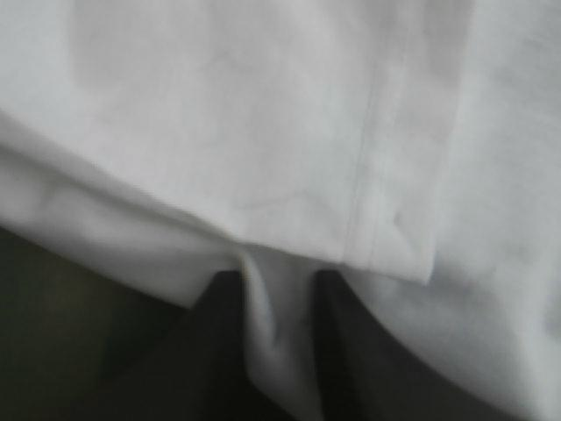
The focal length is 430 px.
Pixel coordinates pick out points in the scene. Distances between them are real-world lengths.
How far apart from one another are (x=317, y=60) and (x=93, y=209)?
73mm

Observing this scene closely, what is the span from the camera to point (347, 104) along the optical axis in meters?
0.122

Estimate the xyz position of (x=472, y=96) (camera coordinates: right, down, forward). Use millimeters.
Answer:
(55, -26, 122)

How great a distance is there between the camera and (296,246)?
115mm

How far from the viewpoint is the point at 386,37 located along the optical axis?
0.401 ft

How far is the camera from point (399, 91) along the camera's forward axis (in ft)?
0.398

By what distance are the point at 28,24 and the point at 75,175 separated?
4.2 cm

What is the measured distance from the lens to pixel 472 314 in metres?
0.118

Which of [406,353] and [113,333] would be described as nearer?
[406,353]

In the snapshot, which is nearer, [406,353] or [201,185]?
[406,353]

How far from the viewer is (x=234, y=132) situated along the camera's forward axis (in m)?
0.120

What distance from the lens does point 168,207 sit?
4.47 inches

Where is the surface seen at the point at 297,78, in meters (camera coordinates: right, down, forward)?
(0.006, -0.031, 0.122)

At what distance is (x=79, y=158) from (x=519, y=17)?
126mm

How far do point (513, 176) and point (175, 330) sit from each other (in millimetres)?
97

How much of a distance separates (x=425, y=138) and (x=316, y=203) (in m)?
0.036

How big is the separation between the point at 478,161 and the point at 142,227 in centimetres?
9.3

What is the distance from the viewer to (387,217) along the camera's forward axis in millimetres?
117

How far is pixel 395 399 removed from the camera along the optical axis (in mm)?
63

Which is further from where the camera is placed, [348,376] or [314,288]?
[314,288]

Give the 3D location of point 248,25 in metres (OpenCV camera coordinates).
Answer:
(-0.008, -0.045, 0.121)
